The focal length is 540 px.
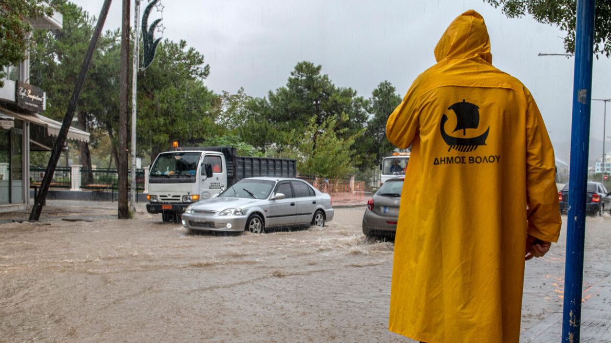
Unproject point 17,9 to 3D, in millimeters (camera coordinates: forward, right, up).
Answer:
(12258, -6590, 3717)

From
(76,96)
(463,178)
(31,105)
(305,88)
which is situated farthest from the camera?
(305,88)

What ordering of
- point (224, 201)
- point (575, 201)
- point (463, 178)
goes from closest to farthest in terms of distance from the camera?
point (463, 178) < point (575, 201) < point (224, 201)

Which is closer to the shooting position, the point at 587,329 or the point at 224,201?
the point at 587,329

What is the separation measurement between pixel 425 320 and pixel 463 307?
178 mm

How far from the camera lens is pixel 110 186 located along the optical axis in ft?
90.4

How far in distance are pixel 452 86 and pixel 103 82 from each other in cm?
3838

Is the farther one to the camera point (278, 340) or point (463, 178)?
point (278, 340)

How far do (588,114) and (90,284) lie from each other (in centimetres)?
610

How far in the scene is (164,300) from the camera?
5961 millimetres

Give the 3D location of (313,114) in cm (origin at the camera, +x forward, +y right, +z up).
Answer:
(4419, 67, 473)

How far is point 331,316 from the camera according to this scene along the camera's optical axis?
17.8ft

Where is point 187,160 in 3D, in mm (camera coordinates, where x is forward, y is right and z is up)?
(15531, -3436, 326)

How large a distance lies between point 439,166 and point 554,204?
1.69 ft

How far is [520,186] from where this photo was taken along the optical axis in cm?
234

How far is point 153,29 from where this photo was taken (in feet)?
64.3

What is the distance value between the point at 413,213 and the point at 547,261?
8.31 metres

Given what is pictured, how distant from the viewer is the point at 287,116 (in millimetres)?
45125

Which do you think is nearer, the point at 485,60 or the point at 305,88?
the point at 485,60

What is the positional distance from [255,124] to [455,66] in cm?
4169

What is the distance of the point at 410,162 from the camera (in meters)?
2.54

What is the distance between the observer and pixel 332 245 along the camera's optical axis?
10922 millimetres

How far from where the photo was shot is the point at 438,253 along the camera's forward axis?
7.76ft
